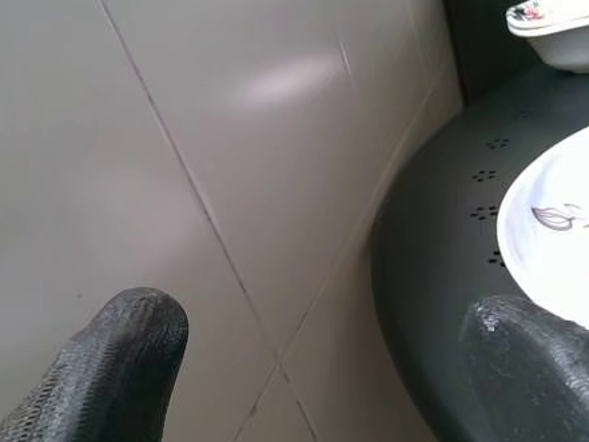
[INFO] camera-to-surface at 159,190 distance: 214mm.
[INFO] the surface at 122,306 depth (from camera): 87mm.
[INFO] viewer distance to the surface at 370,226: 399mm.
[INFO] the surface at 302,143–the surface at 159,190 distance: 127mm.
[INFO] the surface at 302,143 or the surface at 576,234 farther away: The surface at 302,143.
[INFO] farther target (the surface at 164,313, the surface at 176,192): The surface at 176,192.
